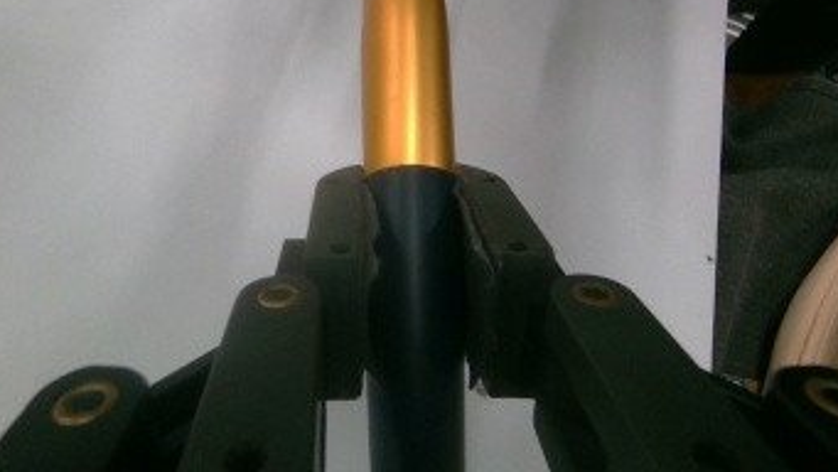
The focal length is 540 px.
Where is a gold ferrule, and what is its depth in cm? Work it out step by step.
Position in the image: (409, 121)
Opposite edges: (361, 64), (447, 62)
Span in the image = √((447 - 361)² + (64 - 62)²) = 86 px
True span ≈ 1.4 cm
Depth = focal length · true span / span in the image = 540 · 1.4 / 86 = 8.8 cm
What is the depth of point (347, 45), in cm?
18.1
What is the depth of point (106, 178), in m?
0.149
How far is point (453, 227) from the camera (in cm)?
8.4
